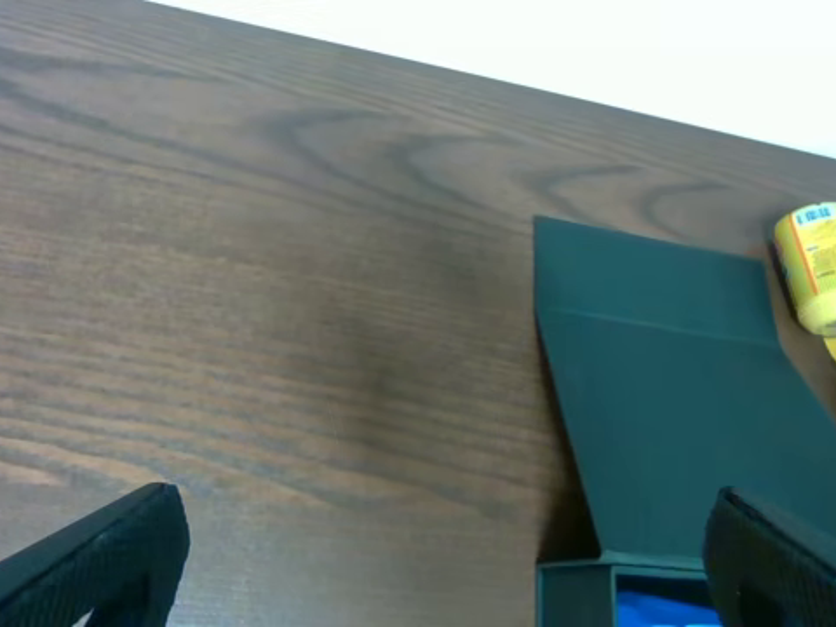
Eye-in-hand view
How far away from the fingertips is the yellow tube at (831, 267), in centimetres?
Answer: 44.2
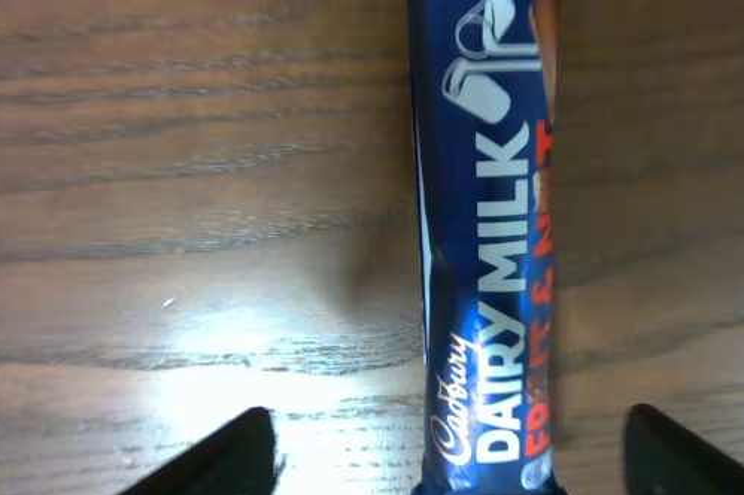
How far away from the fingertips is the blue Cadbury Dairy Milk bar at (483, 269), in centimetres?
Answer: 3.5
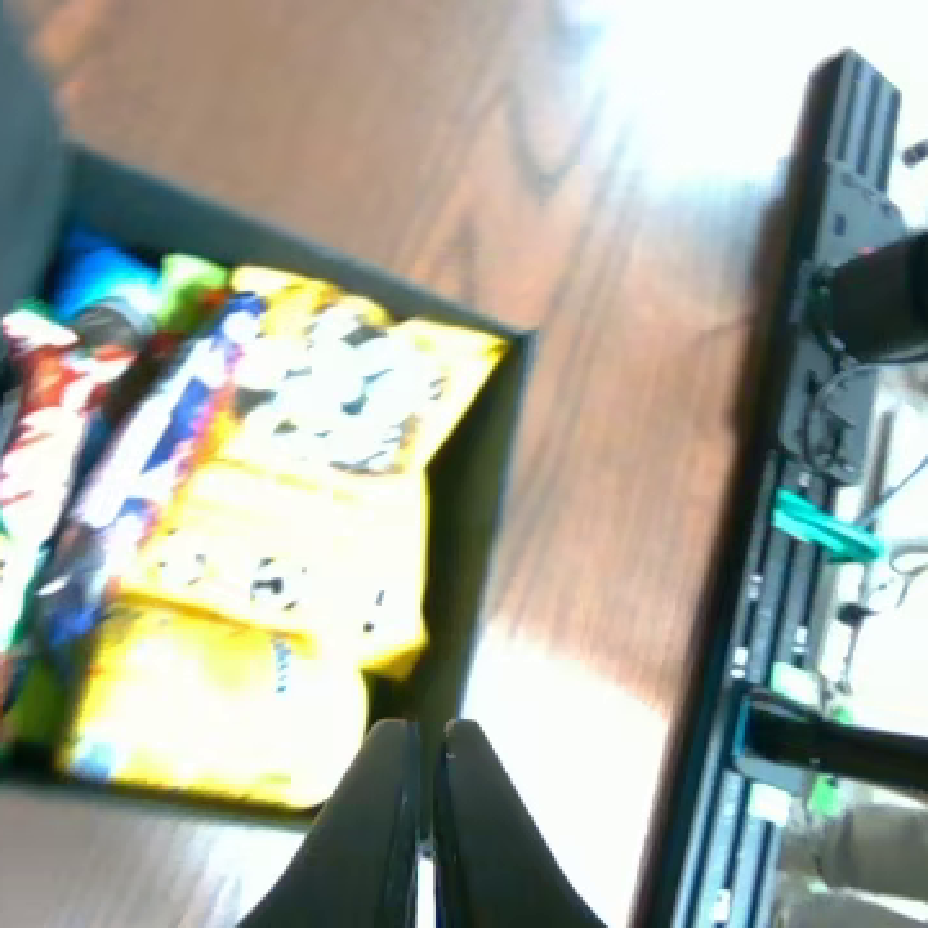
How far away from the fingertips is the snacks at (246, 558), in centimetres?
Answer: 20.8
